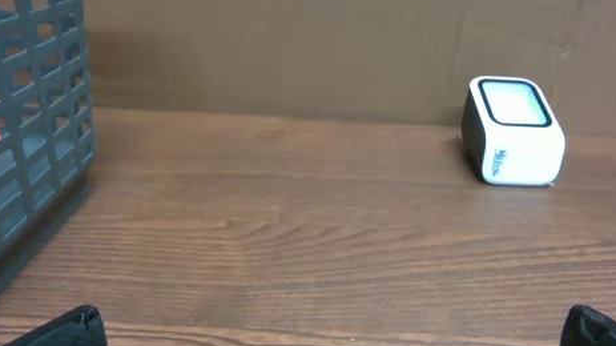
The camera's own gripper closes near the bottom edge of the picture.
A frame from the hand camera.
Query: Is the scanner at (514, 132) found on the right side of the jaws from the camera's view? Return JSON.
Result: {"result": true}
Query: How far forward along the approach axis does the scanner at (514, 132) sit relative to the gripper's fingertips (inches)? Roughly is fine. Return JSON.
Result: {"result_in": 14}
